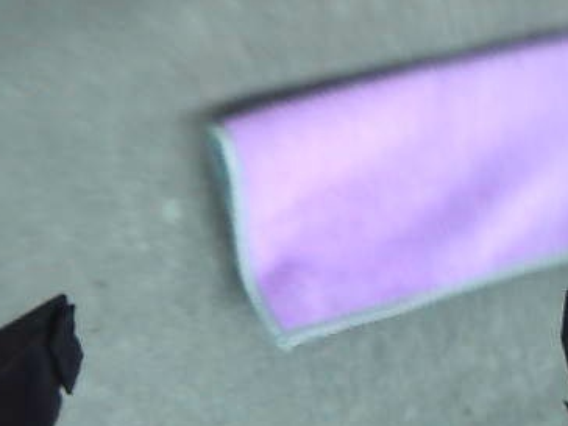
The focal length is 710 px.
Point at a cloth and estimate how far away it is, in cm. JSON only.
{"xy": [401, 189], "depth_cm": 34.9}
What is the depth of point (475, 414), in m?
0.38
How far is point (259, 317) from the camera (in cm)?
33.8
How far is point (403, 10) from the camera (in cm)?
36.7
